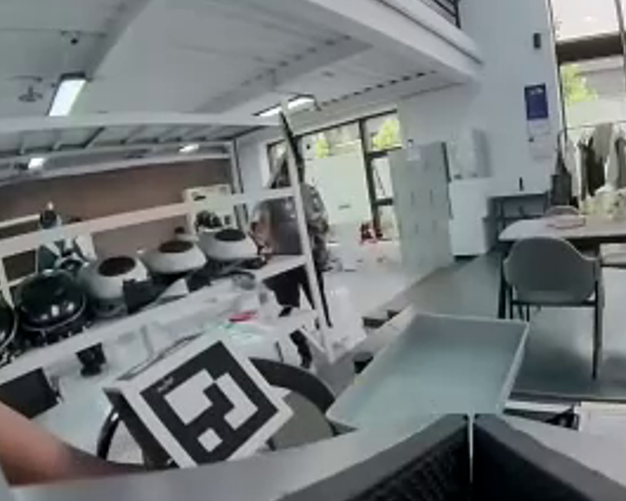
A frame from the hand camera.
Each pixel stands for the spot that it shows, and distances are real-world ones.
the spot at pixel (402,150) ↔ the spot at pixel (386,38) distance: 2.18 m.
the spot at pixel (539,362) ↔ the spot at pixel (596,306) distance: 0.51 m.
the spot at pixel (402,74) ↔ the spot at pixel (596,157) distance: 2.93 m.
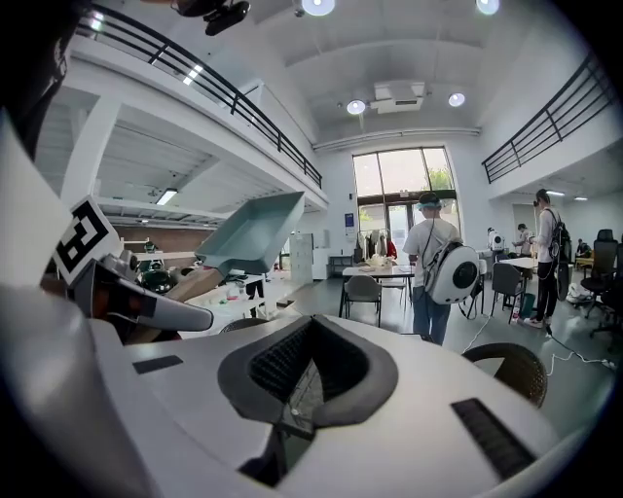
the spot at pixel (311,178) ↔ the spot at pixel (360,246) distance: 2.77 m.
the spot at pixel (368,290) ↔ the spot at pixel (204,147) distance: 2.65 m.
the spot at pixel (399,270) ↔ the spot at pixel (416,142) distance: 4.91 m.
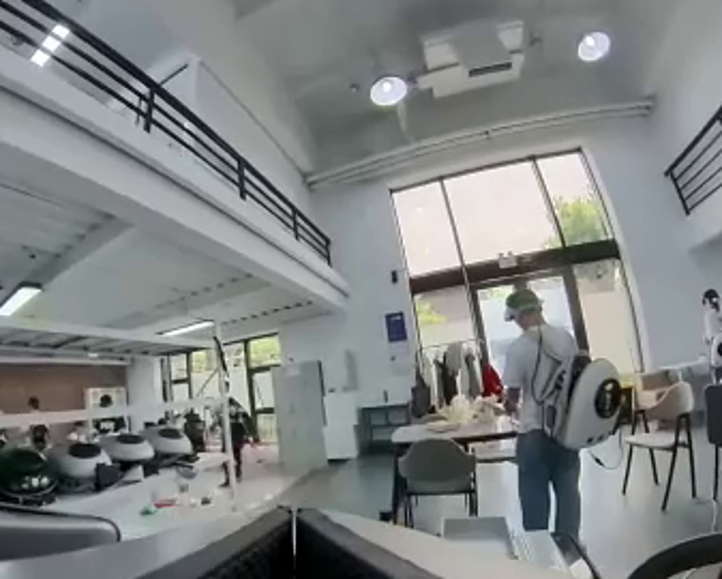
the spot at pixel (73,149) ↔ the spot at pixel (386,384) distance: 4.80 m.
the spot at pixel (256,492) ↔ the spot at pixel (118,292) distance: 3.16 m.
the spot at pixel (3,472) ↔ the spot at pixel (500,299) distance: 5.82 m.
